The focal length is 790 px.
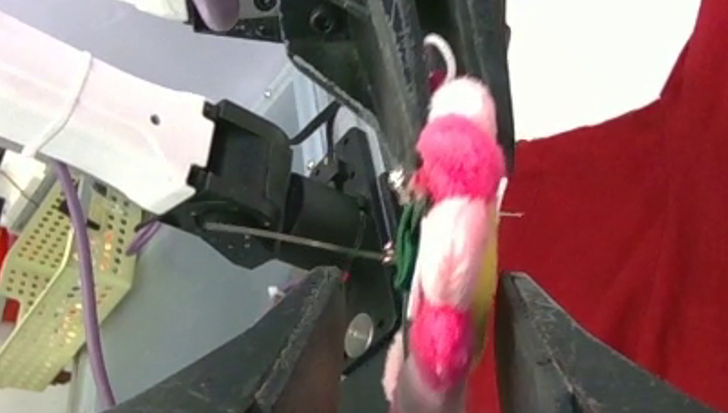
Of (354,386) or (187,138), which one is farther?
(354,386)

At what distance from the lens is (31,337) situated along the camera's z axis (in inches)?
39.46

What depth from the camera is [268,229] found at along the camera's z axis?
1.693 ft

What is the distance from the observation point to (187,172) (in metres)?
0.48

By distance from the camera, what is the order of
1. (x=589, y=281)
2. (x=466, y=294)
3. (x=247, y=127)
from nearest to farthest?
(x=466, y=294)
(x=589, y=281)
(x=247, y=127)

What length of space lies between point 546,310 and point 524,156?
1.164 ft

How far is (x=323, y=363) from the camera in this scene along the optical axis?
0.11 meters

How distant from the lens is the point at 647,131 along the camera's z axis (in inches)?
15.51

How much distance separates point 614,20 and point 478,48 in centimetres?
33.5

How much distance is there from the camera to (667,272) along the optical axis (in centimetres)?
35.1

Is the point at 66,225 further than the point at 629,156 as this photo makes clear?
Yes

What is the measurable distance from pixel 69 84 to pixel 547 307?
38.7cm

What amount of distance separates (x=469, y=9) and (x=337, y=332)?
66mm

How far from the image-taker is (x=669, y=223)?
35.9cm

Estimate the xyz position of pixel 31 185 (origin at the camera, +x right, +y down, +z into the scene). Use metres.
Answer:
(-0.581, -0.038, 1.435)

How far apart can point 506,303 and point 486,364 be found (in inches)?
12.91

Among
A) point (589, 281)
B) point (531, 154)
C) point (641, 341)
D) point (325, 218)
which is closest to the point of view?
point (641, 341)

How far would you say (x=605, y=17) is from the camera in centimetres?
45.8

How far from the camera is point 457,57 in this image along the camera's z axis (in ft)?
0.50

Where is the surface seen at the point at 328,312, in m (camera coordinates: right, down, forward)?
(-0.005, 0.016, 0.122)

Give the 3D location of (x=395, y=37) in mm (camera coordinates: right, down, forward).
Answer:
(6, -33, 151)

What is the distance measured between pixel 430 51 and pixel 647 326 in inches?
9.63
